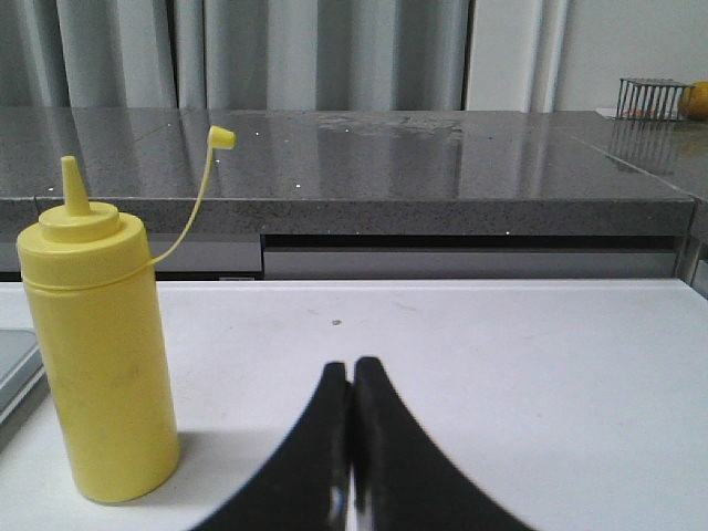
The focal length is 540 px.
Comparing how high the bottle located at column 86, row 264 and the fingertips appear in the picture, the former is higher.
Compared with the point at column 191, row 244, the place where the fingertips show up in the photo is lower.
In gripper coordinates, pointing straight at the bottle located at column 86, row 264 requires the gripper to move down.
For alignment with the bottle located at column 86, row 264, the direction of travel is left.
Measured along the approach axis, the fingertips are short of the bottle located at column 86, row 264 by 14.8cm.
